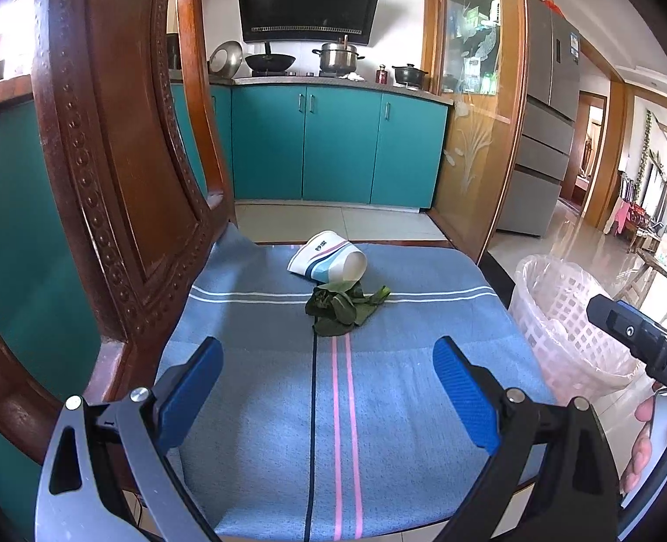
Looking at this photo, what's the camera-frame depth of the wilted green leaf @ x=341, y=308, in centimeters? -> Approximately 29.8 centimeters
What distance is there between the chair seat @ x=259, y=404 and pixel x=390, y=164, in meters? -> Approximately 1.558 meters
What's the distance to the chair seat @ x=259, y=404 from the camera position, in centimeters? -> Approximately 21.5 centimeters
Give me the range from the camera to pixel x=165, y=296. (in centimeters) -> Approximately 20.1 centimeters
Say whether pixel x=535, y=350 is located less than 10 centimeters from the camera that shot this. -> Nope
